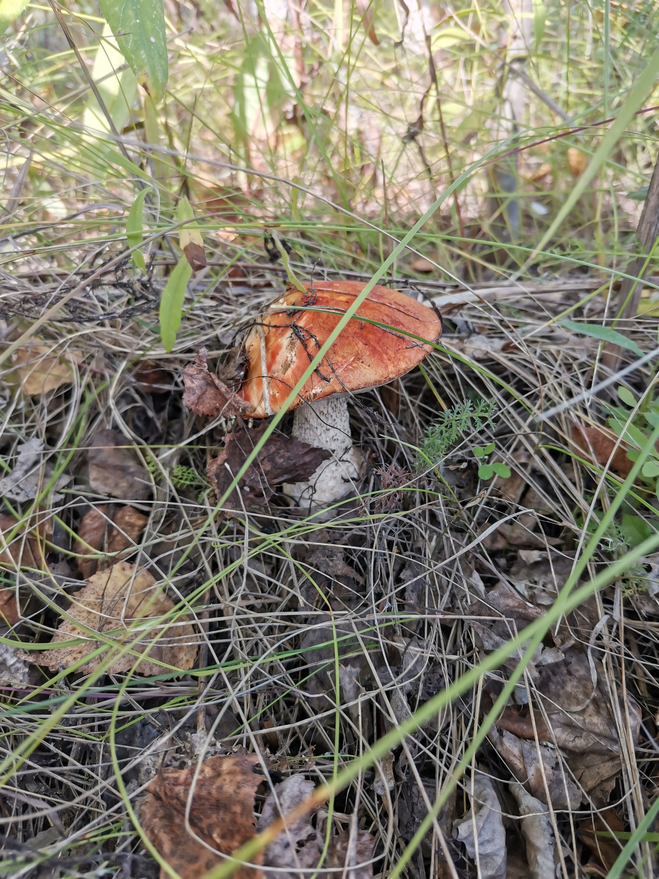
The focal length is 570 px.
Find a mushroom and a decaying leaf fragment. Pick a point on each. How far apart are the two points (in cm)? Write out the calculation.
Mushroom: at (336, 370), depth ≈ 21.5 cm
Decaying leaf fragment: at (116, 620), depth ≈ 22.6 cm
Offset across the image ≈ 13.2 cm
Depth offset = 22.6 - 21.5 = 1.1 cm
Straight-line distance = sqrt(offset across the image^2 + depth offset^2) = sqrt(13.2^2 + 1.1^2) = 13.2 cm
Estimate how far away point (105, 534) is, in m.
0.269
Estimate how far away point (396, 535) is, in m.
0.251
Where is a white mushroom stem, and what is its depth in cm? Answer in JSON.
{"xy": [332, 439], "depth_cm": 26.8}
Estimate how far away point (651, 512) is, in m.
0.236
